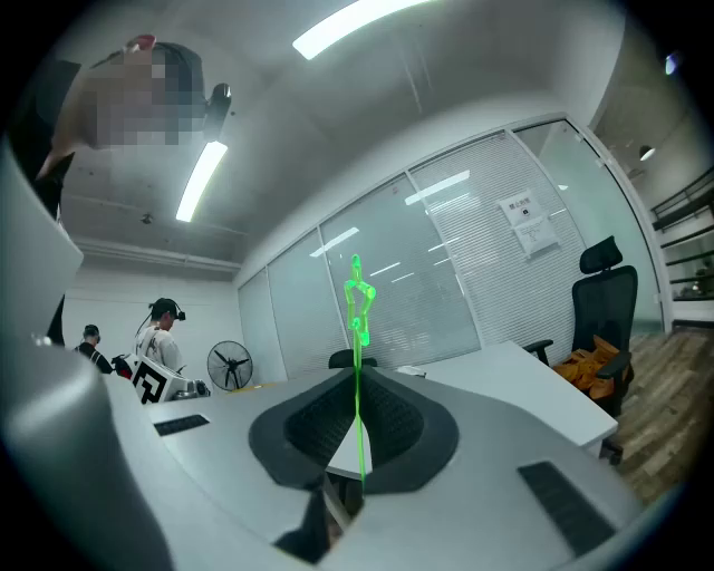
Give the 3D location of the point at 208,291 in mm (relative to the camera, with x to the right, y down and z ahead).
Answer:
(-2661, 139, 2392)

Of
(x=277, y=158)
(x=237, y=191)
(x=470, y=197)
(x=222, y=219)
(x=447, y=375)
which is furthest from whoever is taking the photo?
(x=222, y=219)

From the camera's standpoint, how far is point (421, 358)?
3.928ft

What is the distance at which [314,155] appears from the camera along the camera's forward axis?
196.0 cm

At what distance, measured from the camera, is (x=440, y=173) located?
4.013 ft

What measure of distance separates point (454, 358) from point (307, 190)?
2411mm

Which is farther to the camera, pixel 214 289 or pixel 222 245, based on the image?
pixel 222 245

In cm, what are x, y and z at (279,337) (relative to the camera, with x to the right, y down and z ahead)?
(-102.0, 69.2, 200.1)

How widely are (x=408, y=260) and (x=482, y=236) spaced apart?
23.19 inches

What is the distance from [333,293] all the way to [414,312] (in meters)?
0.80

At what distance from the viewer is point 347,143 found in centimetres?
173.2

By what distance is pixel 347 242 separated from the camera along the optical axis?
5.315ft

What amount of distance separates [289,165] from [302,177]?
330 millimetres

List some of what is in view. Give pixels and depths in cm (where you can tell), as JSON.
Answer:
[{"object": "standing fan", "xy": [231, 367], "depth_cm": 201.4}, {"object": "star stick", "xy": [357, 325]}]

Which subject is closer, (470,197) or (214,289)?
(470,197)

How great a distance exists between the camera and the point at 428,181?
1.27 m

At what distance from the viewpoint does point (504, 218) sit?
961mm

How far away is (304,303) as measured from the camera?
1.82 m
